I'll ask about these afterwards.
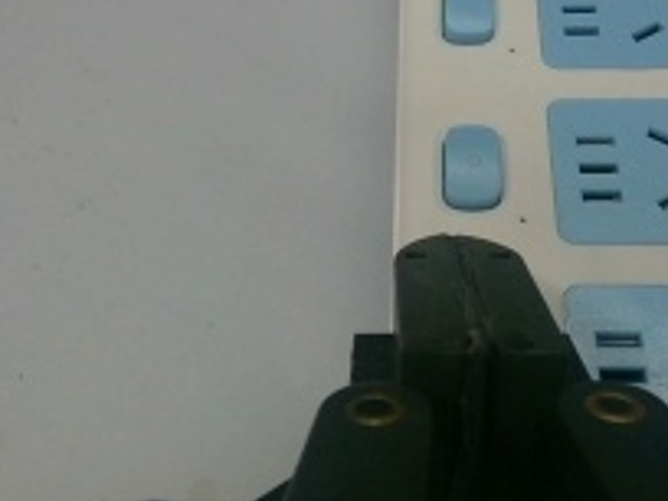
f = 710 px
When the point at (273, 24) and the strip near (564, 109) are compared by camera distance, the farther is the point at (273, 24).
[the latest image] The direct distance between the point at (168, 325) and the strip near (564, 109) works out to 3.9 inches.
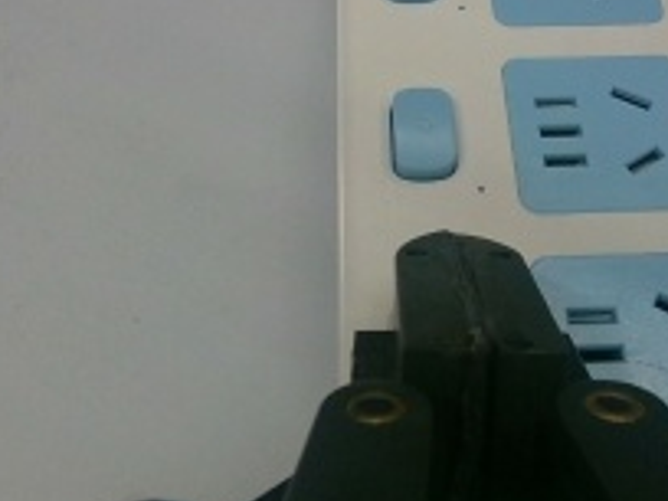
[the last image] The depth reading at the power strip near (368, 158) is 5.1 inches.
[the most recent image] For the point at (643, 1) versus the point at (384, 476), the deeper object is the point at (643, 1).
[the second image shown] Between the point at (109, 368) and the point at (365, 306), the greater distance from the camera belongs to the point at (109, 368).
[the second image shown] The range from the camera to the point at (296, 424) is 5.4 inches.
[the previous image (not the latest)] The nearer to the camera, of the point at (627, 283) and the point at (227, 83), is the point at (627, 283).
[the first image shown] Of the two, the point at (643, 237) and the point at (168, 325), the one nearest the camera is the point at (643, 237).
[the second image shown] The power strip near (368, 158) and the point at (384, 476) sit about 3.0 inches from each other.
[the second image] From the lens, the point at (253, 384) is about 5.5 inches away.
